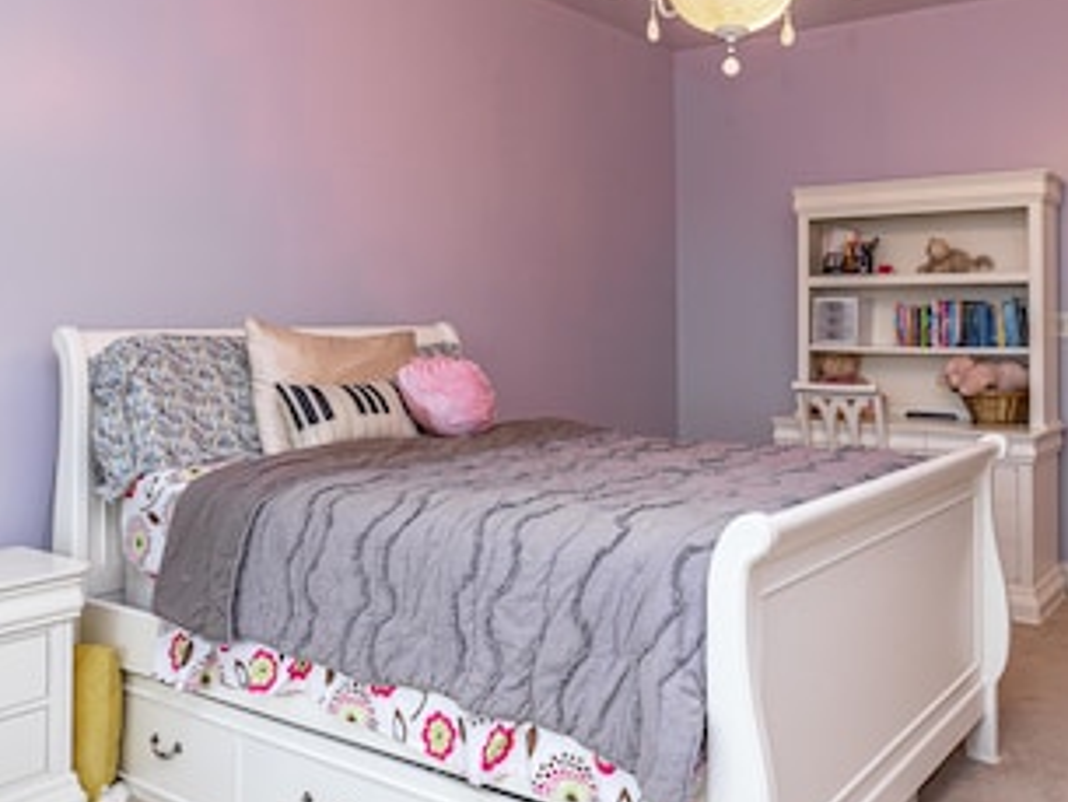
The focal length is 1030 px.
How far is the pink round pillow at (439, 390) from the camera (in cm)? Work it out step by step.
Endpoints: (399, 394), (497, 395)
Physical span ≈ 29.7 cm
Span in the image = sqrt((497 - 399)^2 + (395 - 394)^2) = 98 px
Depth = focal length * physical span / span in the image = 1030 * 29.7 / 98 = 312.2 cm
